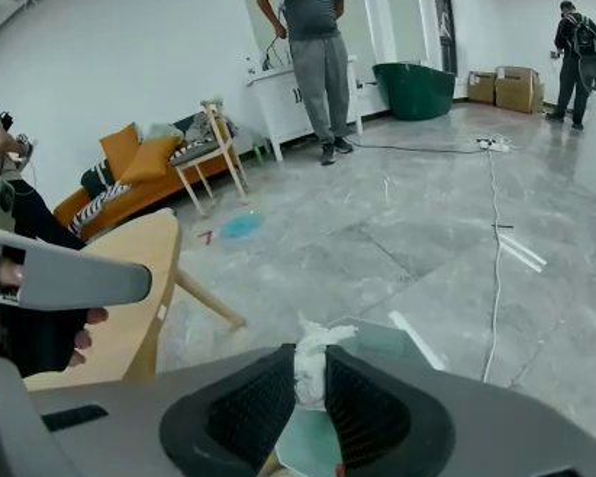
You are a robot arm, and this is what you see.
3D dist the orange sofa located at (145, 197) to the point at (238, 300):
138.7 cm
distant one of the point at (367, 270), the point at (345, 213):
The point at (345, 213)
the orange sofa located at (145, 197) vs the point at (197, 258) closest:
The point at (197, 258)
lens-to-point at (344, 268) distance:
77.1 cm
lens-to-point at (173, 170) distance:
153.2 cm
